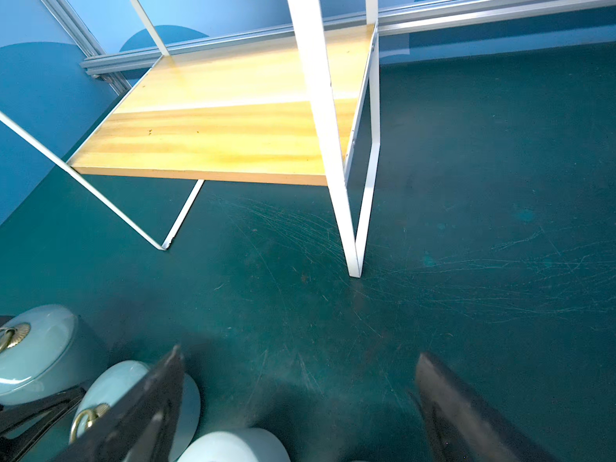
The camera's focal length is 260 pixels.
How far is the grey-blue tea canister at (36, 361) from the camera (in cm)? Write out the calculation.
Physical size: about 7.5 cm
Edges: (18, 315), (49, 395)
Size in pixels = sqrt((49 - 18)^2 + (395 - 315)^2) = 86 px
Distance from the camera = focal length * physical size / size in pixels = 260 * 7.5 / 86 = 22.7 cm
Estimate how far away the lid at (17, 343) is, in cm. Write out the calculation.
Physical size: about 5.8 cm
Edges: (2, 325), (41, 373)
Size in pixels = sqrt((41 - 2)^2 + (373 - 325)^2) = 62 px
Distance from the camera = focal length * physical size / size in pixels = 260 * 5.8 / 62 = 24.3 cm
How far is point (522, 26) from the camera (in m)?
0.418
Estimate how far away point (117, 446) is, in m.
0.065
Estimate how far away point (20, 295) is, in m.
0.432
